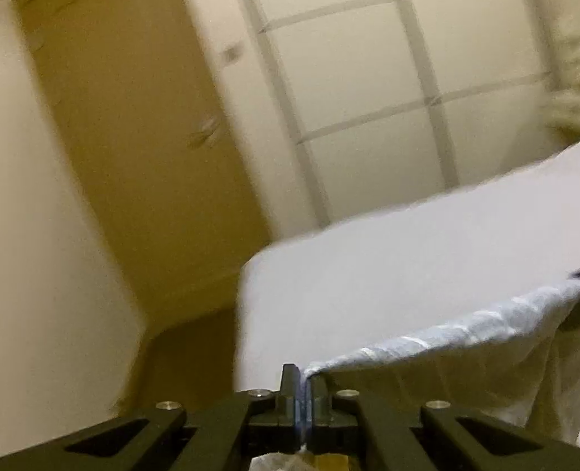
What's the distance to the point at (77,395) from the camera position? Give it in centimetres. Approx. 123.2 centimetres
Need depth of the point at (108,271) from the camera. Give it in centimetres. Approx. 180.8 centimetres
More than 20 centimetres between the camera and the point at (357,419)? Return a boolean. False
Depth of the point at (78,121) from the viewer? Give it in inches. Approx. 69.3 inches
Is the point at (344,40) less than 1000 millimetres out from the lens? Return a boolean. False
